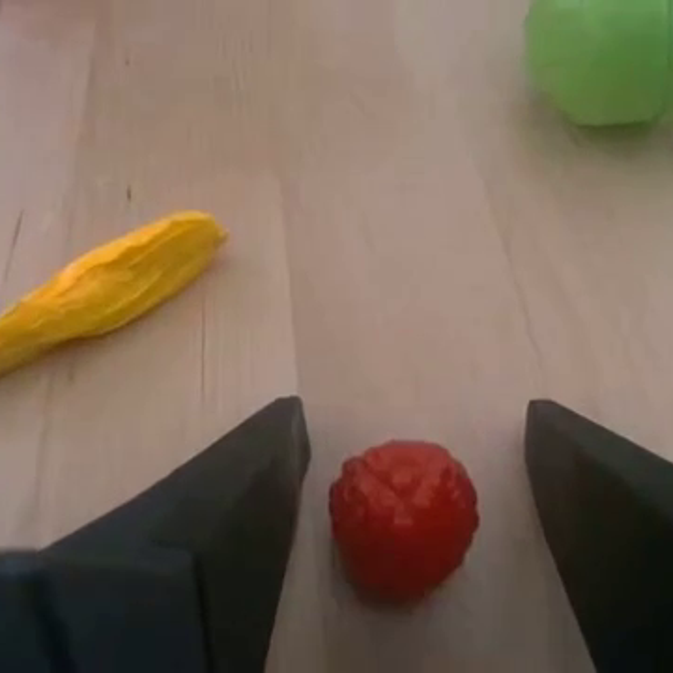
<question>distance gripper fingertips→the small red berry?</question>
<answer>2.4 centimetres</answer>
